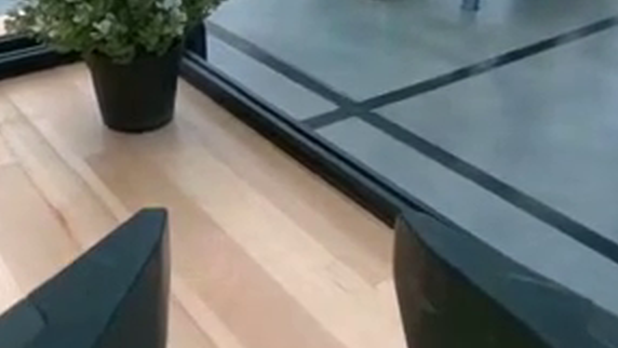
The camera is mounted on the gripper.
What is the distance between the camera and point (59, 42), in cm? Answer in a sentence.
From the look of it, point (59, 42) is 49.7 cm from the camera.
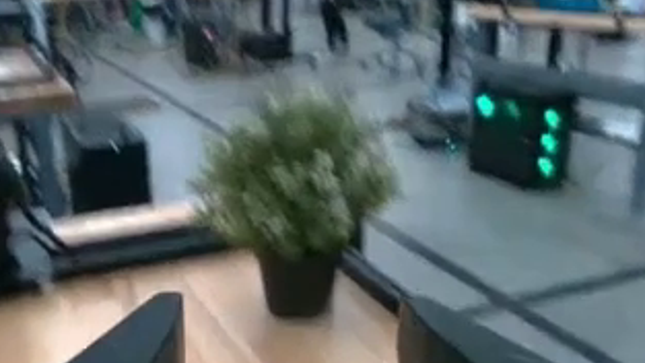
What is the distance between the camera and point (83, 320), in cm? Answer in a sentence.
From the look of it, point (83, 320) is 63.1 cm from the camera.
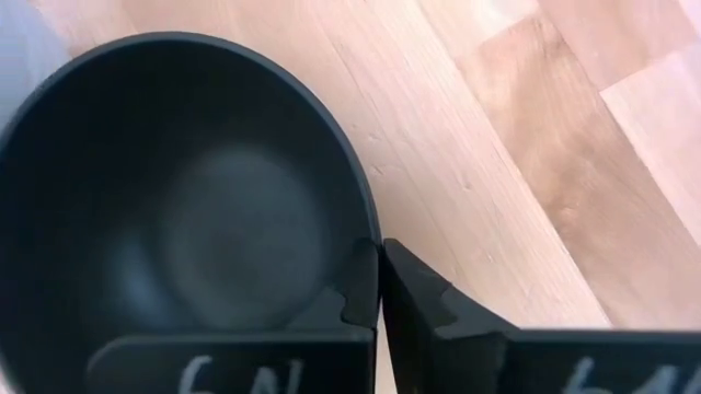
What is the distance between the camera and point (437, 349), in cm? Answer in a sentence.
From the look of it, point (437, 349) is 5.6 cm from the camera.
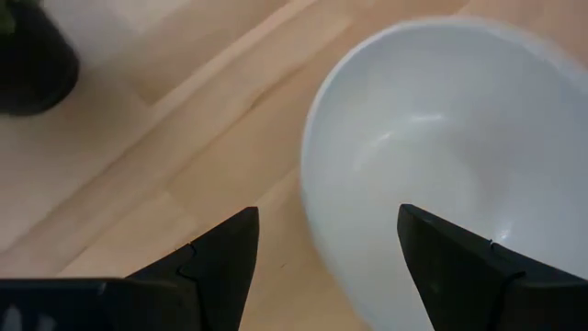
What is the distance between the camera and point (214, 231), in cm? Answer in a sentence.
From the look of it, point (214, 231) is 8.3 cm from the camera.
